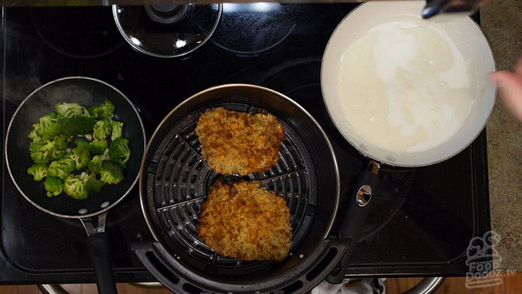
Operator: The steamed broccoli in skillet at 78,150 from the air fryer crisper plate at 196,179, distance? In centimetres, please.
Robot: Looks like 16.1 cm.
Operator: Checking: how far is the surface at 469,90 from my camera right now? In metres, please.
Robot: 0.771 m from the camera.
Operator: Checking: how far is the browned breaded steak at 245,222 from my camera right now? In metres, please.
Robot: It's 0.796 m away.
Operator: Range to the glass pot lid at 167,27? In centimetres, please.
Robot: 82.6 cm or so.
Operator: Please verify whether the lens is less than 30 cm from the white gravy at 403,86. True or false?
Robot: False.
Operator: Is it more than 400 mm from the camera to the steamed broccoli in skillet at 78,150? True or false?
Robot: True.
